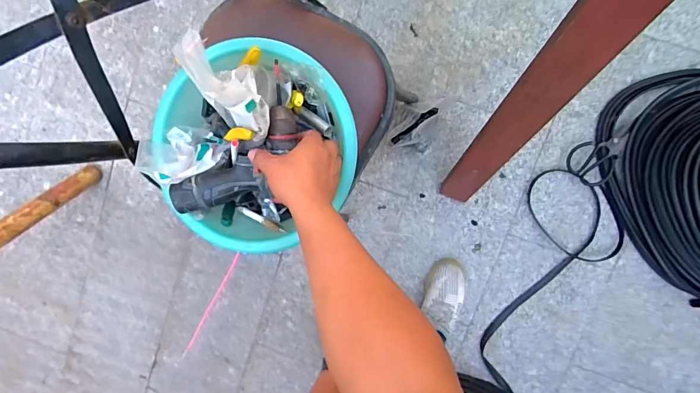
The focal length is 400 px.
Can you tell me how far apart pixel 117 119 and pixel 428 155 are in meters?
0.767

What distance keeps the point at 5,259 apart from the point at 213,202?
3.860 ft

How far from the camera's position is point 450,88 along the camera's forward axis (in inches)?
43.87

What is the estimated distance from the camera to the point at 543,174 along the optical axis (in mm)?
1110

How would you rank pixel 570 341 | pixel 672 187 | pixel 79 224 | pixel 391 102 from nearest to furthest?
1. pixel 391 102
2. pixel 672 187
3. pixel 570 341
4. pixel 79 224

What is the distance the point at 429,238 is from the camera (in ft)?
3.780

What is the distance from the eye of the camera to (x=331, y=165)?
0.545 meters

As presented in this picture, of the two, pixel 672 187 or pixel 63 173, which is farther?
pixel 63 173

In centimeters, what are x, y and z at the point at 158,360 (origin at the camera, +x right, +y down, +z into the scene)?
(-61.3, 52.4, 128.2)

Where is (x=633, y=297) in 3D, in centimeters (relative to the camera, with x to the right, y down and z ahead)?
(79.8, 28.5, 112.7)

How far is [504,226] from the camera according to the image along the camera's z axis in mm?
1136

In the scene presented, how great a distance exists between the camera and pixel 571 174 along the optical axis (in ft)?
3.613

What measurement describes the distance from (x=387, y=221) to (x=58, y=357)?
118.1 cm

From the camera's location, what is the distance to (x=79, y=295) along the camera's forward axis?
129.1cm

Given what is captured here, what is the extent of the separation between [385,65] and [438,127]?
46.8cm

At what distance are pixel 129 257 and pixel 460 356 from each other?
1054mm

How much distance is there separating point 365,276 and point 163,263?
3.413ft

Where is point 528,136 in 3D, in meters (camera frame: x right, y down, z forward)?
(0.337, -0.114, 0.756)

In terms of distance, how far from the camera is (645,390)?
1.166 m

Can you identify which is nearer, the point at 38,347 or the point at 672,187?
the point at 672,187

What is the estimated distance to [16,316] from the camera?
4.257 feet

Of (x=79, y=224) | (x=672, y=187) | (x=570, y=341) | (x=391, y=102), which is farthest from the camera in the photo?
(x=79, y=224)

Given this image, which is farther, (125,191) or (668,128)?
(125,191)
